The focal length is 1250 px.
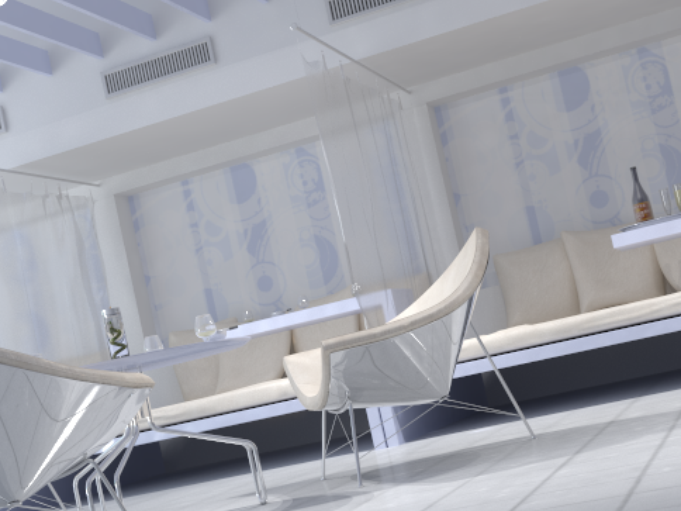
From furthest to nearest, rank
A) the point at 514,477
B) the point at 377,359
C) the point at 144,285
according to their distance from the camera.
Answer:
the point at 144,285 → the point at 377,359 → the point at 514,477

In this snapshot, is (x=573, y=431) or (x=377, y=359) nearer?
(x=377, y=359)

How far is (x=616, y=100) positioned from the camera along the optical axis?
7.52 m

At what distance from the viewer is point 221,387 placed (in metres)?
7.74

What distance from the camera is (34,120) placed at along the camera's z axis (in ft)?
24.2

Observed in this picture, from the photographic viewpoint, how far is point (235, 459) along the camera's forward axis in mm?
7777

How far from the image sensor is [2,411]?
9.48 ft

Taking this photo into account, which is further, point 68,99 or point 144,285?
point 144,285

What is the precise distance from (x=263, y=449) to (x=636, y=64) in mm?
3284

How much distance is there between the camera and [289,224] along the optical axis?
815cm

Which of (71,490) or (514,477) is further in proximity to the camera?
(71,490)

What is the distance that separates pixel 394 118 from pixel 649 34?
1533mm

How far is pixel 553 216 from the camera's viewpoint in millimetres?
7612

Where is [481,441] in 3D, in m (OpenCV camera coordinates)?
(0.54, 0.71, 4.73)

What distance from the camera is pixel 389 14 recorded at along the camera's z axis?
22.0 ft

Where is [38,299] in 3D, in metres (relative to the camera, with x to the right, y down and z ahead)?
(-1.79, 0.26, 7.35)

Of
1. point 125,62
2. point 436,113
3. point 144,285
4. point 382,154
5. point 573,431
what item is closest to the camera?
point 573,431

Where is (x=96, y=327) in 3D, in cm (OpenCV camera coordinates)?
(-154, 45, 780)

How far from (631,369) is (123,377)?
4713 mm

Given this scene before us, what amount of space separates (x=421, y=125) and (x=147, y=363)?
4.14 meters

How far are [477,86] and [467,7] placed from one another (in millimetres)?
1043

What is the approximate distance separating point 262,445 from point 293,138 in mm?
1966

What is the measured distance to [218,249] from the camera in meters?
8.30
